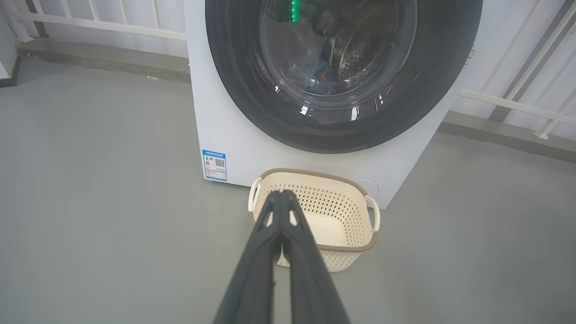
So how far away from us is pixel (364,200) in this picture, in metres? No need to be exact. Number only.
0.55
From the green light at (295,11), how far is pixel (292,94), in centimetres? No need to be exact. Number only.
16
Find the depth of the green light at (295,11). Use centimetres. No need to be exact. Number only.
43
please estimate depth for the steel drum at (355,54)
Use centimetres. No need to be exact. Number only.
45
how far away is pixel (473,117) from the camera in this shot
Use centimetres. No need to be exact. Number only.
142
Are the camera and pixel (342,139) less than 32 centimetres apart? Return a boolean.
False
